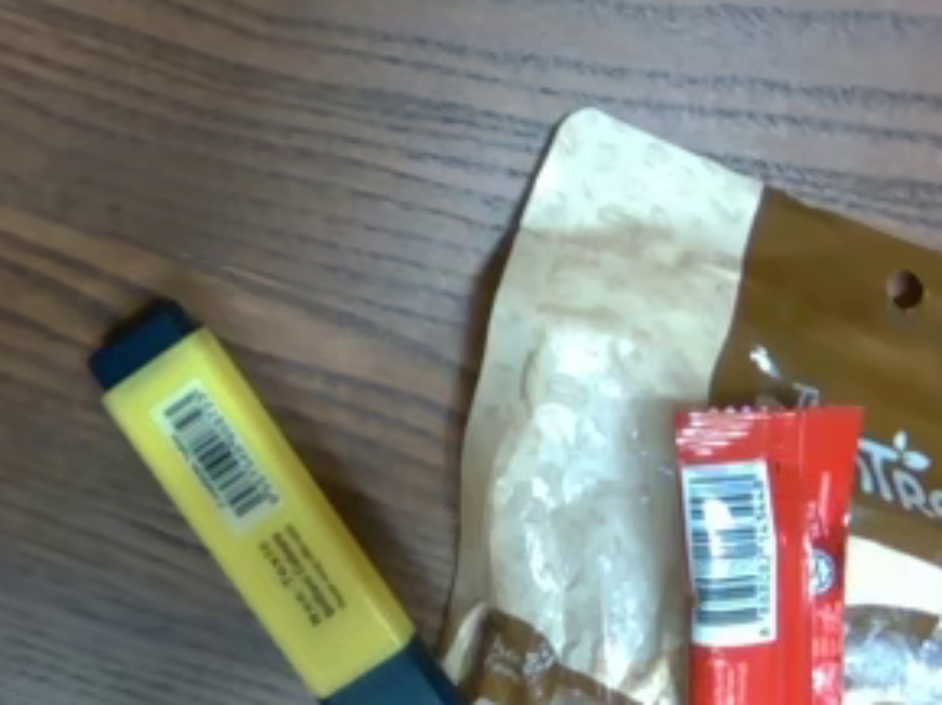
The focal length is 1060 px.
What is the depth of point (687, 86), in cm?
21.1
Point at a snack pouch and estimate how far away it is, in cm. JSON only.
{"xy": [696, 294], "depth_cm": 20.5}
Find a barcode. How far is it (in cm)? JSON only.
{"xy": [732, 537], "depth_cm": 18.7}
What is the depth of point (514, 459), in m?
0.206
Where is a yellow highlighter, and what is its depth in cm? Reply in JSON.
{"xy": [183, 407], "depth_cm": 20.6}
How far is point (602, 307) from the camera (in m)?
0.202
